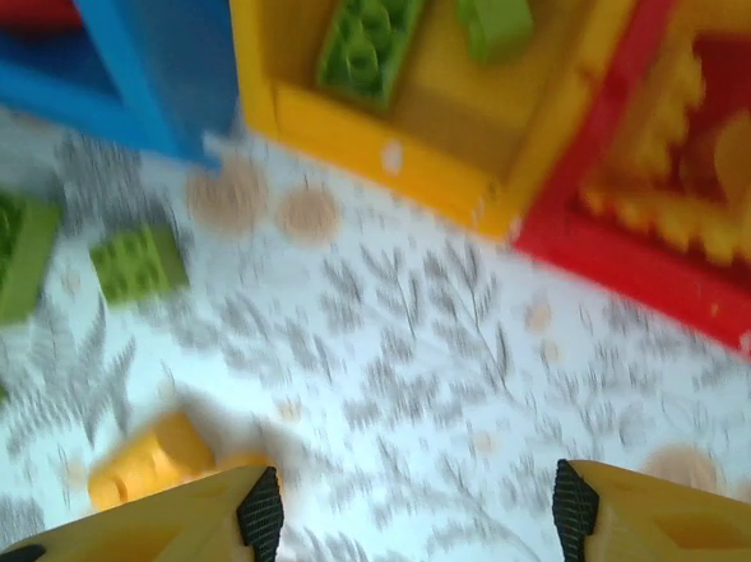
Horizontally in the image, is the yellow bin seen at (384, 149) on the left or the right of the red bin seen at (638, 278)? Left
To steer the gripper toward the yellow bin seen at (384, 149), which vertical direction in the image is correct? Up
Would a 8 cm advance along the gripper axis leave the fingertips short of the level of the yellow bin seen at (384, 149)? Yes
